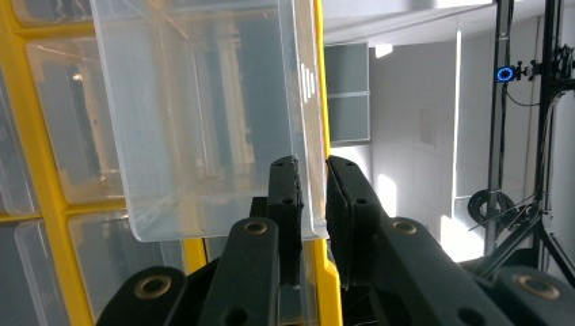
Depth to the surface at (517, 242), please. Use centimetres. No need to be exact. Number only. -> 132
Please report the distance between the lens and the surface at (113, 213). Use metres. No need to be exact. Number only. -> 0.21
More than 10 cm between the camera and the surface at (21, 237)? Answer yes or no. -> yes
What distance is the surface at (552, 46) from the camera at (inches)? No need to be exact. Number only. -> 46
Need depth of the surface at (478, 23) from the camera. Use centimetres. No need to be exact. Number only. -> 169
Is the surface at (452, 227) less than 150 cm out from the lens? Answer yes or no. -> no
